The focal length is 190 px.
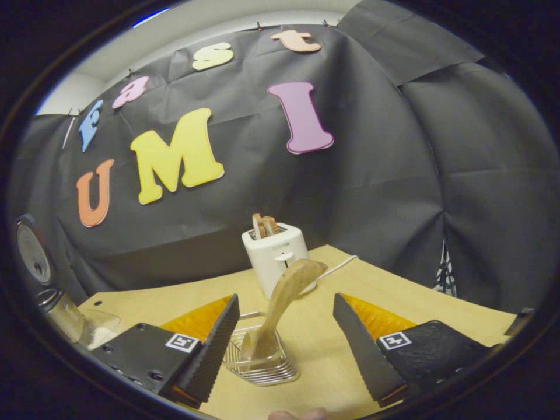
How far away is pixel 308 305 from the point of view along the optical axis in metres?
0.341

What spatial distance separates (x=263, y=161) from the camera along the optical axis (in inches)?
22.71

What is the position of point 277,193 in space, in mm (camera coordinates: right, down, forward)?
(-6, -58, 596)

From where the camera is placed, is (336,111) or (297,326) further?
(336,111)

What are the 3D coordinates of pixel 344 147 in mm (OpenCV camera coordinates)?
(213, -242, 590)

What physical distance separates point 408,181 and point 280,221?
0.493 m

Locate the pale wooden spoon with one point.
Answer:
[285, 297]

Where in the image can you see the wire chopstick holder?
[262,356]

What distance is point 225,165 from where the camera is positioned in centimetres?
57.6

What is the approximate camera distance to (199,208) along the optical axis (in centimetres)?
58.0

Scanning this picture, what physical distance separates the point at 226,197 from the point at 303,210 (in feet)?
0.809

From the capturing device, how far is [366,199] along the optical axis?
23.84 inches

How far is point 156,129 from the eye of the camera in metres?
0.568

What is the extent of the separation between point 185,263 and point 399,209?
0.789m

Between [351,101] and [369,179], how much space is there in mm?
343

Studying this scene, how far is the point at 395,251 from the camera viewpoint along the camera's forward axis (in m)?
0.584

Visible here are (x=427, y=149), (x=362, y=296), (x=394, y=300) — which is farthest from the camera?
(x=427, y=149)

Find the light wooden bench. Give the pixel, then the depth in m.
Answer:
(157, 309), 0.411 m

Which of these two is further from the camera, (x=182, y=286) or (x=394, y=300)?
(x=182, y=286)

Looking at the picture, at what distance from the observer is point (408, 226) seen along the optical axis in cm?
57.5

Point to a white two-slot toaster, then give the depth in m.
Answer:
(273,256), 0.371 m
